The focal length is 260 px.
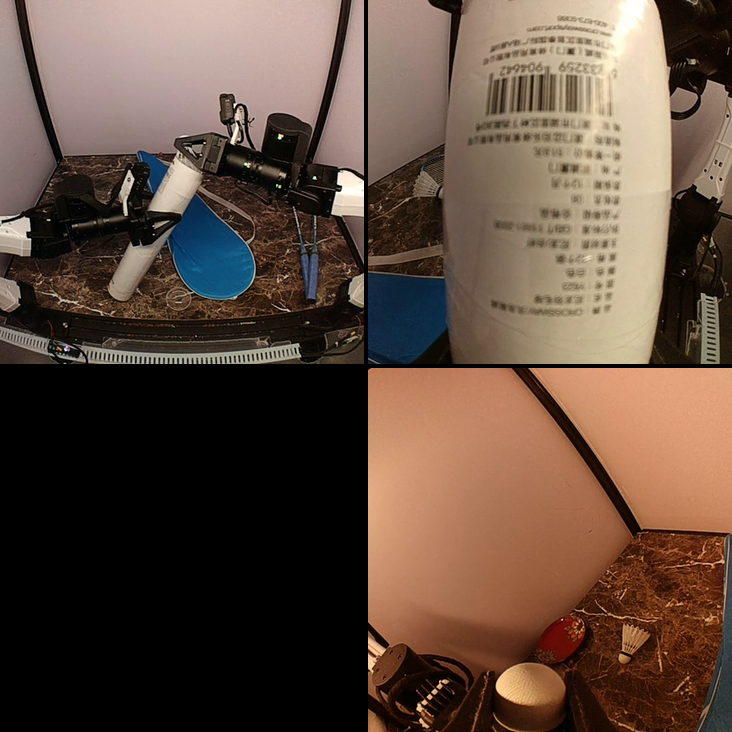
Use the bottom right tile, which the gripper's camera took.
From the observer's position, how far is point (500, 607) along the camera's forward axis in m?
0.709

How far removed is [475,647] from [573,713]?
2.249 feet

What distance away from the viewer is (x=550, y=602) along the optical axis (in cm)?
78.3

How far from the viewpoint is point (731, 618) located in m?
0.372

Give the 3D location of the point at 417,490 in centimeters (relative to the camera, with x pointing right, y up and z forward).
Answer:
(-33.2, 15.0, 58.6)

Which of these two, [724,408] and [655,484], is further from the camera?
[655,484]

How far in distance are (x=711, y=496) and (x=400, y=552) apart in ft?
2.620

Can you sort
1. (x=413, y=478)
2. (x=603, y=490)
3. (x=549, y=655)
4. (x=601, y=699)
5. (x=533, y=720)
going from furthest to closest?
(x=603, y=490) → (x=549, y=655) → (x=413, y=478) → (x=601, y=699) → (x=533, y=720)

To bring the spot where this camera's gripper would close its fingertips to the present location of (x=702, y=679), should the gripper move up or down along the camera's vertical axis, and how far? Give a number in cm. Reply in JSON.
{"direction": "down", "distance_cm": 17.0}

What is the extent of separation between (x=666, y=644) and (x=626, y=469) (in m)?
0.516

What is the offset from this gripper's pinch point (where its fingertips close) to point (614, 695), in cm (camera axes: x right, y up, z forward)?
(13.9, -23.5, 35.7)

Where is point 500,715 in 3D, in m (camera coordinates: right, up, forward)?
(-0.016, -0.058, 0.077)

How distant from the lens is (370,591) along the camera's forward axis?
0.542 meters

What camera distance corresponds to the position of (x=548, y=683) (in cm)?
8.2

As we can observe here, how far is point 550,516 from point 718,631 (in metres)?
0.543

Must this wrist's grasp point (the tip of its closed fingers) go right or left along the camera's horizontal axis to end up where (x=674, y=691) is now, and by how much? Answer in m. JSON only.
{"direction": "right", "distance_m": 0.233}

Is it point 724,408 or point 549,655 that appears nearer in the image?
point 724,408

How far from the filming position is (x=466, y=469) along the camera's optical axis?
0.643m

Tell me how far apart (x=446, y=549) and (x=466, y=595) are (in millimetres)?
137

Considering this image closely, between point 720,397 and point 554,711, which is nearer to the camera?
point 554,711

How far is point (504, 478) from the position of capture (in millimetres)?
694

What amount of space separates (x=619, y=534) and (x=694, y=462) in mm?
405

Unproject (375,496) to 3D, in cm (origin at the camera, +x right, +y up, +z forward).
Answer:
(-43.2, 13.7, 53.4)

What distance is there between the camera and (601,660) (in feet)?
1.791

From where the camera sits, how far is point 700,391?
401 millimetres

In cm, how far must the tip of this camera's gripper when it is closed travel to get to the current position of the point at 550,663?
57.5

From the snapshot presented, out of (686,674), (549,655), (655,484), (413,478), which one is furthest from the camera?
(655,484)
